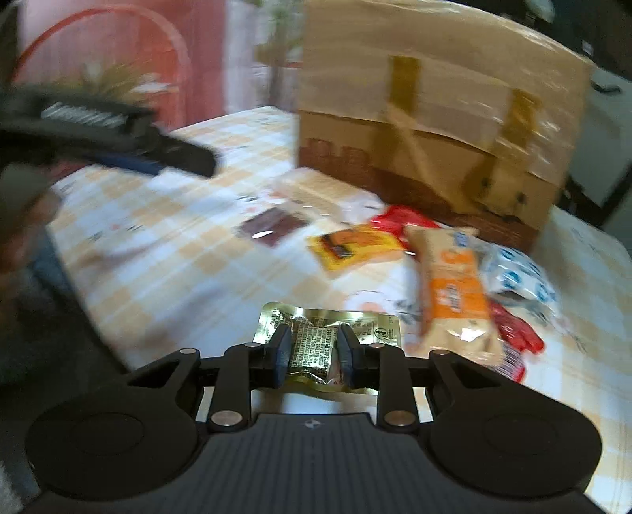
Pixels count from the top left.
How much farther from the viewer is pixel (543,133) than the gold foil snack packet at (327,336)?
about 4.0 cm
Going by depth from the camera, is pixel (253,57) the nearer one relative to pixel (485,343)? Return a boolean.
false
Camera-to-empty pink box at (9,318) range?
No empty pink box in view, so I can't say.
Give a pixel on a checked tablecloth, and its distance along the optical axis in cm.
(166,253), 22.8 cm
